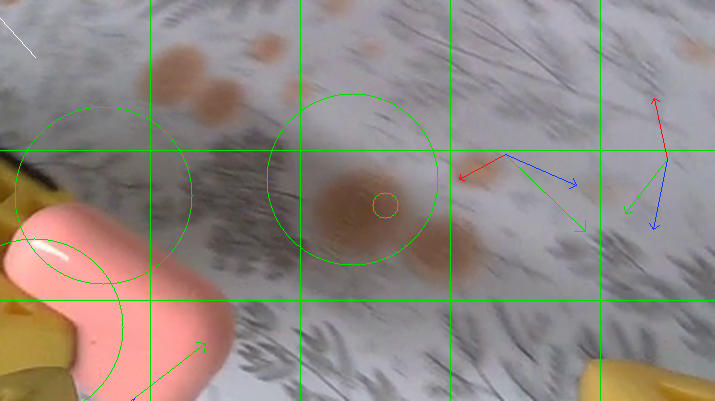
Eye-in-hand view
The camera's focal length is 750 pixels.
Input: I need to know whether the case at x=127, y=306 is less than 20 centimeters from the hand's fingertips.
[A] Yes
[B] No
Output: [A]
